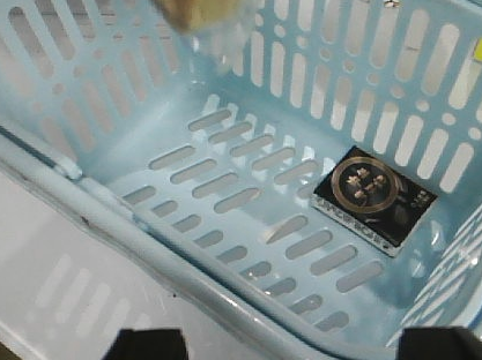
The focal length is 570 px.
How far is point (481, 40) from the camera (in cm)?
32.1
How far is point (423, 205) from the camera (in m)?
0.404
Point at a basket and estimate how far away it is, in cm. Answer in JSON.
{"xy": [430, 64], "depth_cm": 34.4}
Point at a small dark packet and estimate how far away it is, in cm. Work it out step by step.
Pixel: (364, 195)
Edge pixels: (330, 172), (413, 226)
Apparent size = sqrt((413 - 330)**2 + (226 - 172)**2) = 99 px
True size ~ 7.1 cm
Depth = focal length * true size / apparent size = 570 * 7.1 / 99 = 40.9 cm
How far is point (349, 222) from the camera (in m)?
0.409
